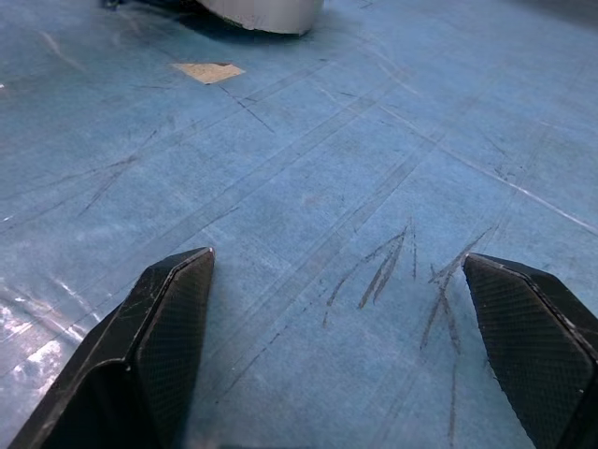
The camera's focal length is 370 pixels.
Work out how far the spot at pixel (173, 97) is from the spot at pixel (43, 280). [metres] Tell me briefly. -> About 0.100 m, straight-line.
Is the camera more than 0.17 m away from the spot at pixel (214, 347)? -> no
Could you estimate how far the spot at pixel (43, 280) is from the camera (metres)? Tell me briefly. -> Estimated at 0.099 m.
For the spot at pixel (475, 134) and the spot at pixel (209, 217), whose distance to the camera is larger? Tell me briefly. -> The spot at pixel (475, 134), it's more distant.
